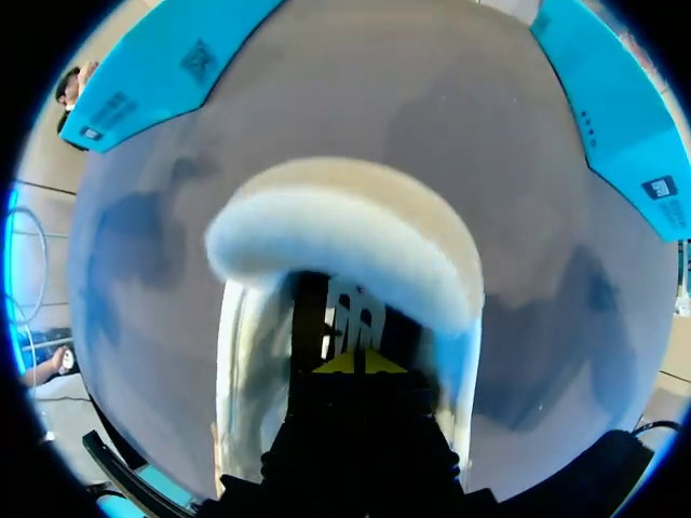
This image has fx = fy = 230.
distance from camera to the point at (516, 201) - 13.5 centimeters
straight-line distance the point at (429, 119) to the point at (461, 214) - 7.6 centimeters
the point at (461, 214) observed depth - 13.8 centimeters
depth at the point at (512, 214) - 13.5 centimeters
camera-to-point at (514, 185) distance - 13.5 centimeters
